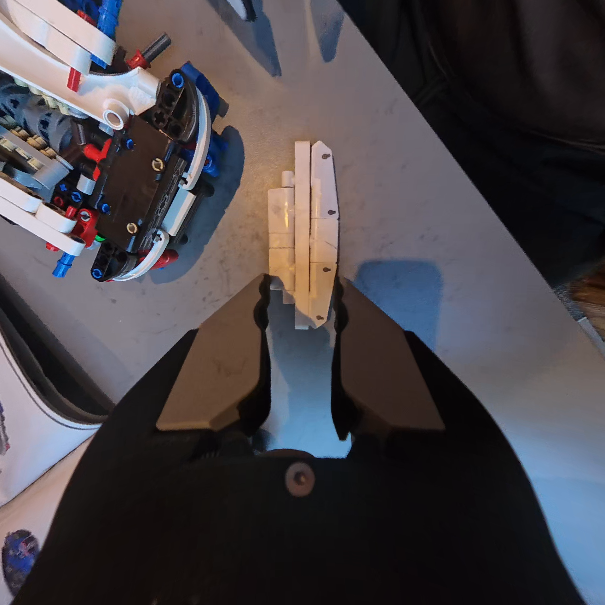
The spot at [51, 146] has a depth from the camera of 0.124 metres.
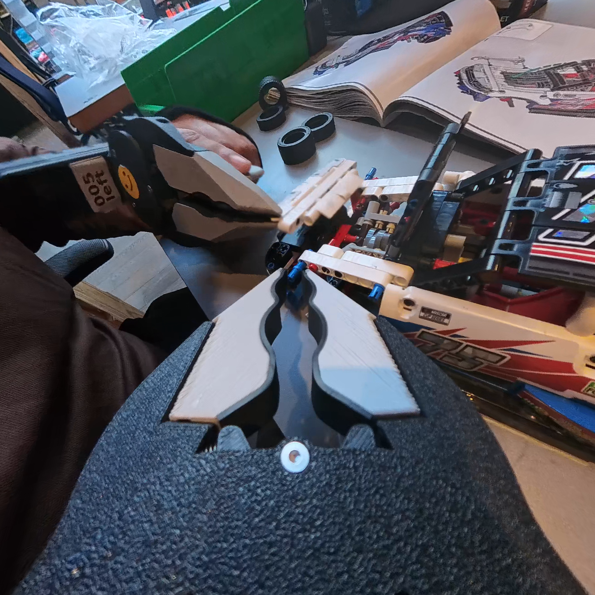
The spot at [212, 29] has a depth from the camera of 0.508 metres.
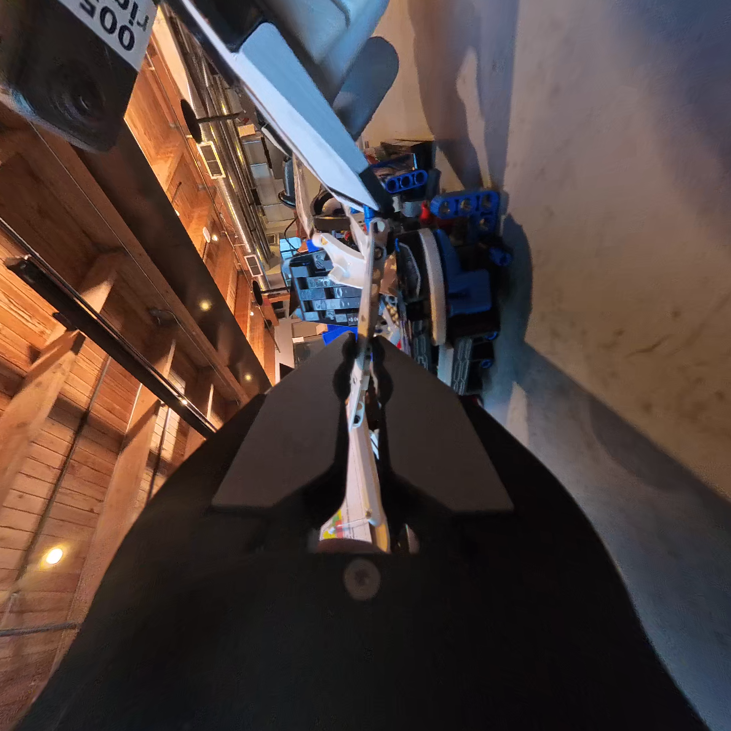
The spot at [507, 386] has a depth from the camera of 0.132 metres.
